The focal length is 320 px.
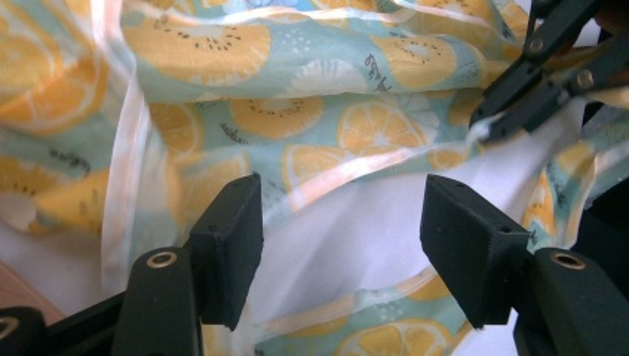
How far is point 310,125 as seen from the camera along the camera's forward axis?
0.529 ft

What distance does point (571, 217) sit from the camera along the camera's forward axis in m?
0.161

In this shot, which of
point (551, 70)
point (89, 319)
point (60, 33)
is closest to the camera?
point (89, 319)

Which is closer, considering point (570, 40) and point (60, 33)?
point (60, 33)

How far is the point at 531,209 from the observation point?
0.536ft

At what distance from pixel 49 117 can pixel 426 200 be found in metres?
0.122

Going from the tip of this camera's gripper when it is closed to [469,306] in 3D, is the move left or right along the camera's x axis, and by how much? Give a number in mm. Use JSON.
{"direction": "right", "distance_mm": 27}

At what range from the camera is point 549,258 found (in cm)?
6.3

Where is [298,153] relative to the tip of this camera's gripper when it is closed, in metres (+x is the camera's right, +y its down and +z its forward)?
(-0.017, -0.019, 0.035)

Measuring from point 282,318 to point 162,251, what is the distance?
0.078m

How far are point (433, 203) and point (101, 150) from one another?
11.6 cm

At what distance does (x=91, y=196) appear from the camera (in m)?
0.103

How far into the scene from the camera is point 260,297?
0.121 meters

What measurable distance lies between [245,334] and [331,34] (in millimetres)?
136

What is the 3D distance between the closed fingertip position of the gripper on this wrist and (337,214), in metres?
0.028

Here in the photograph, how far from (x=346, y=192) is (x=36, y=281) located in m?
0.113

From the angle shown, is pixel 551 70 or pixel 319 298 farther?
pixel 551 70

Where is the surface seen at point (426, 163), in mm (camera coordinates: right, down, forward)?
(57, -7, 165)

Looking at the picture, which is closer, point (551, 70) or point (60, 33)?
point (60, 33)

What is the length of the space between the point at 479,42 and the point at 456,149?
0.070 metres

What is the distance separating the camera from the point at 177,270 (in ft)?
0.200

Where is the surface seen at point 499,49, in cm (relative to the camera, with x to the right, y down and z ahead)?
(11.0, -7.6, 19.0)

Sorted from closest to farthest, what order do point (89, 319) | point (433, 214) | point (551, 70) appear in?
point (89, 319) → point (433, 214) → point (551, 70)

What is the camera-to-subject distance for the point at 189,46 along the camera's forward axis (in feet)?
0.436

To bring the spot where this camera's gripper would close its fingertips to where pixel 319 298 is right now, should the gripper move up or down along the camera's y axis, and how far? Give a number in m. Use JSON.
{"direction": "down", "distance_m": 0.042}

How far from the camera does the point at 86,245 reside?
0.339 feet

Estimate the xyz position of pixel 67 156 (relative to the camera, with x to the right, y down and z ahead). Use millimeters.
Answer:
(-86, -8, 111)
